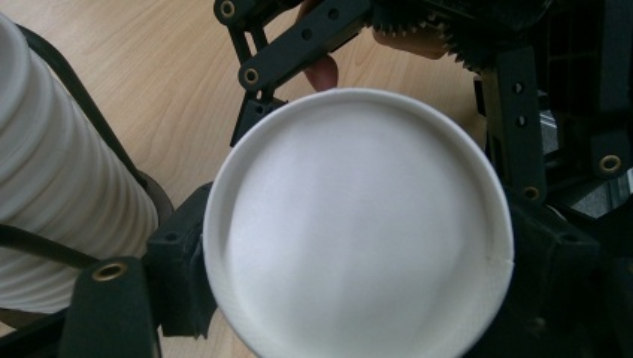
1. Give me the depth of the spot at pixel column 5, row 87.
9.0 centimeters
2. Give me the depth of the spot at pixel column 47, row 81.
10.9 centimeters
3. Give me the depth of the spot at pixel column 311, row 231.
7.8 centimeters
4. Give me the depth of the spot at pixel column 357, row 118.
7.6 centimeters
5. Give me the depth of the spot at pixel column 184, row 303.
7.2 centimeters
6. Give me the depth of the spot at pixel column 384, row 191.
7.7 centimeters
